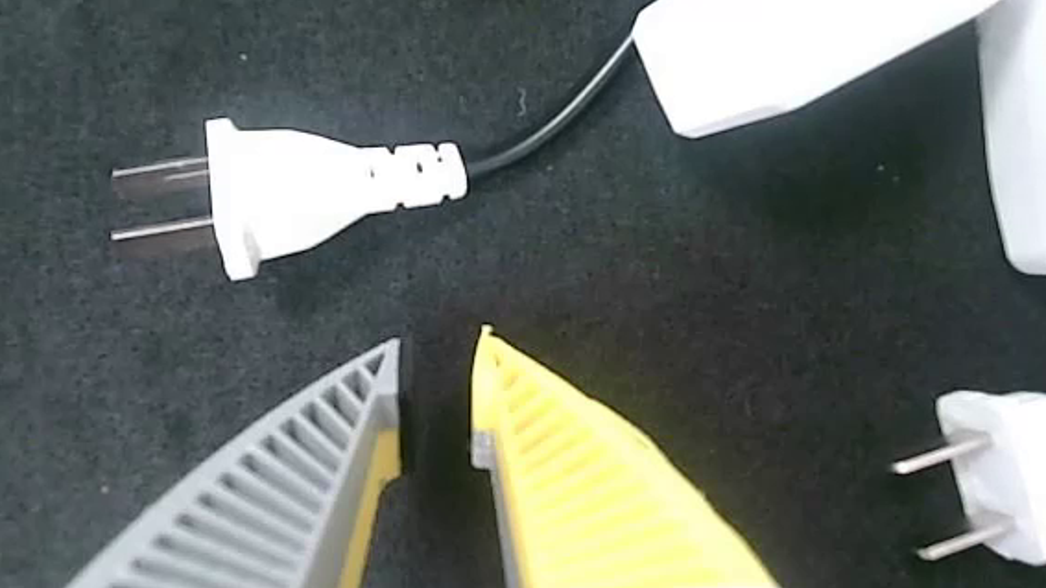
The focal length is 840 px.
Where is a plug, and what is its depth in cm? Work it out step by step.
Location: (1002, 435)
Edge pixels: (974, 391), (974, 546)
Size in the image = 546 - 391 = 155 px
Actual size: about 2.3 cm
Depth = focal length * actual size / size in the image = 840 * 2.3 / 155 = 12.5 cm
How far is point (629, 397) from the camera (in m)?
0.135
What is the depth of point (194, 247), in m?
0.129
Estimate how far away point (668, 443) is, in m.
0.134
